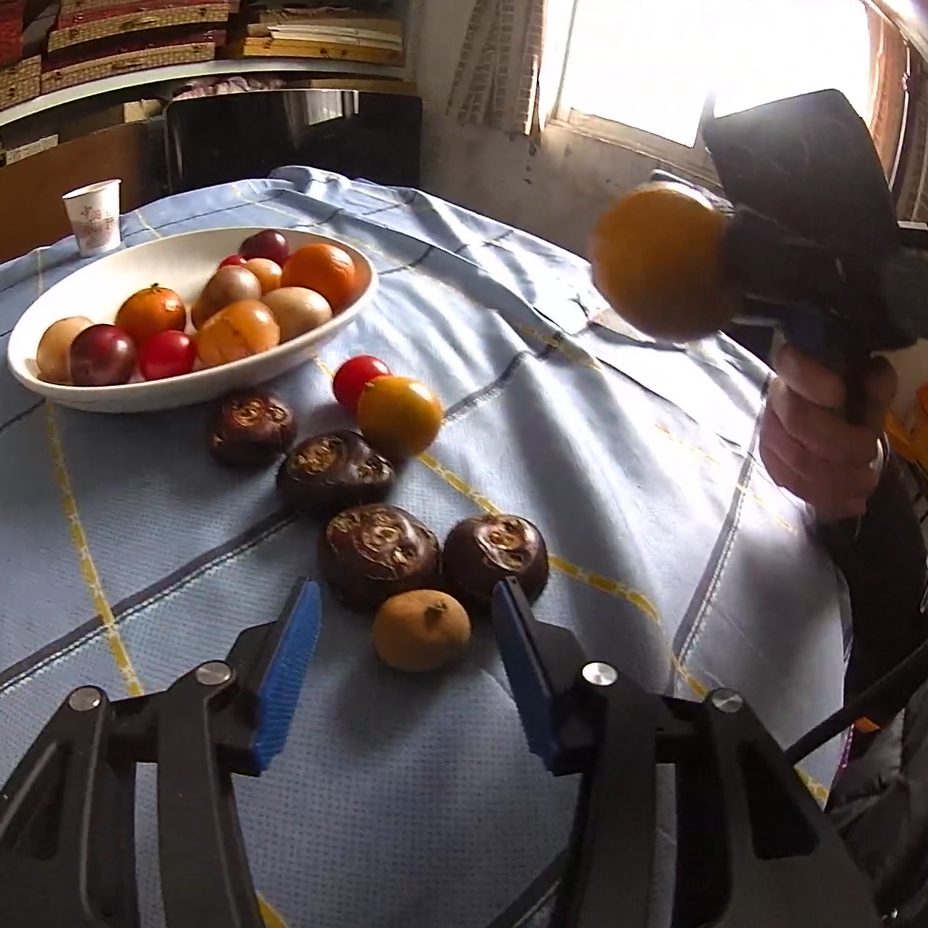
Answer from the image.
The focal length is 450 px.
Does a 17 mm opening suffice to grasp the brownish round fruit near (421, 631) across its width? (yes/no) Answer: no
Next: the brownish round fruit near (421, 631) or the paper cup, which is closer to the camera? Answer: In the depth comparison of the brownish round fruit near (421, 631) and the paper cup, the closer one is the brownish round fruit.
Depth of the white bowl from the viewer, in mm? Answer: The white bowl lies at roughly 321 mm from the camera.
